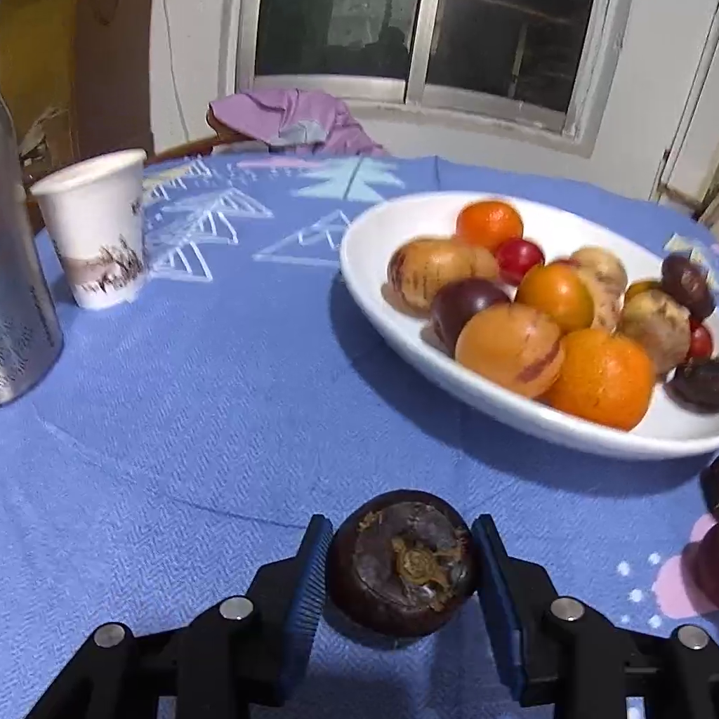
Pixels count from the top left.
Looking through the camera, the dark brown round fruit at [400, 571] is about 10.4 cm away.
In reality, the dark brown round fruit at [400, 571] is 3.7 cm wide.
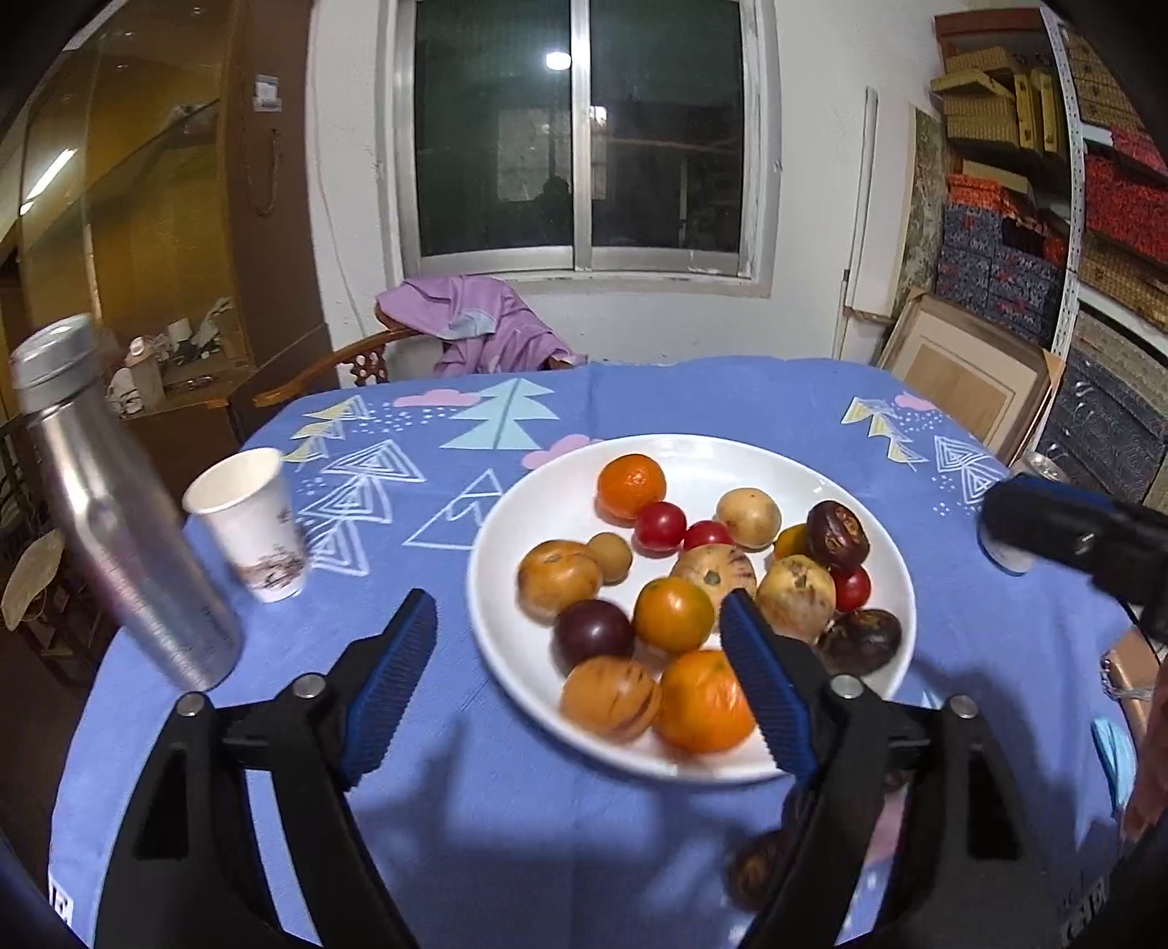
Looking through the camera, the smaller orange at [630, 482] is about 28.5 cm away.
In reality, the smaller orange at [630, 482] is 4.6 cm wide.
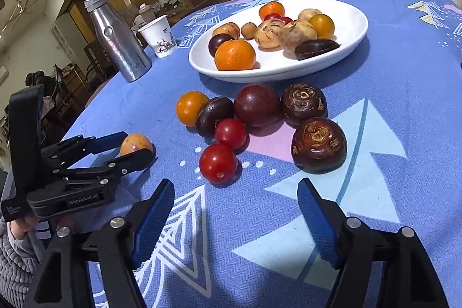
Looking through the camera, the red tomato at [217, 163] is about 14.9 cm away.
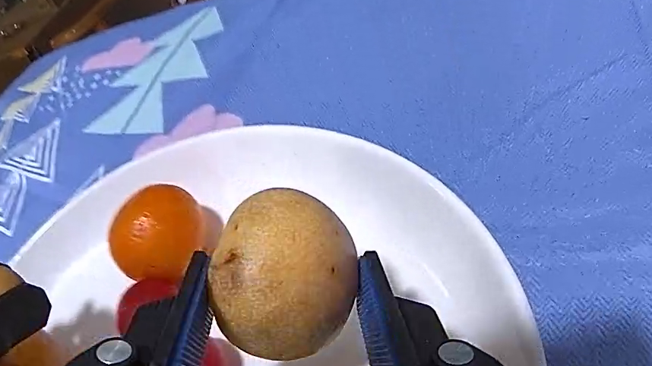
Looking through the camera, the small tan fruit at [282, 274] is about 10.5 cm away.
